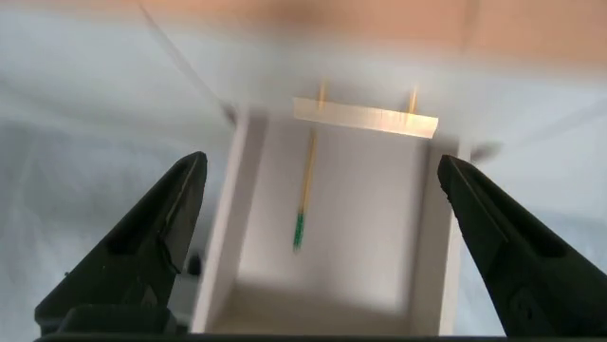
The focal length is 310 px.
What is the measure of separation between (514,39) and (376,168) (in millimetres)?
398

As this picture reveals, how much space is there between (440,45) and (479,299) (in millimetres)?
855

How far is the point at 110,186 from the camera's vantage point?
1.00m

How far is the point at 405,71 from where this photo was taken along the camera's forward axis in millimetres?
244

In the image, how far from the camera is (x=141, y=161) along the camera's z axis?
1.00m

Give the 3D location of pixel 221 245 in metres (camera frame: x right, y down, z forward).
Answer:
(-0.112, 0.105, 0.434)

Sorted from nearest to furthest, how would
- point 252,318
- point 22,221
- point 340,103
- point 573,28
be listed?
point 573,28 < point 340,103 < point 252,318 < point 22,221

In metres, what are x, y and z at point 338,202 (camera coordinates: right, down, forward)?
(0.070, 0.062, 0.591)

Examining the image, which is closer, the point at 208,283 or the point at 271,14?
the point at 271,14

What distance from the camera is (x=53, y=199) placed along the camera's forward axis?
102.1 cm

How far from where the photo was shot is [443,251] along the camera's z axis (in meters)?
0.46

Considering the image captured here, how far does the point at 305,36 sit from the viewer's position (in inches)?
8.57

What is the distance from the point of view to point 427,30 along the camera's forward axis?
0.21m

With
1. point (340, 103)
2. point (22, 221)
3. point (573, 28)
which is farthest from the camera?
point (22, 221)

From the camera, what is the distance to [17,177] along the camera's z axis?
3.303 ft

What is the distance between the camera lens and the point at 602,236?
2.878 feet

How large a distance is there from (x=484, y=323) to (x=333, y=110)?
2.636ft

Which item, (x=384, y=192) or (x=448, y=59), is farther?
(x=384, y=192)

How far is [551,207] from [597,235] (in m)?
0.18

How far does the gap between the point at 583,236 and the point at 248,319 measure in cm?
96.9

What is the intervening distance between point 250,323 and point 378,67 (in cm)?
50.4

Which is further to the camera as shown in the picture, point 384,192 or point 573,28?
point 384,192

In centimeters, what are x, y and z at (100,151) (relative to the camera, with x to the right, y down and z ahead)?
(-66.8, -6.2, 102.3)
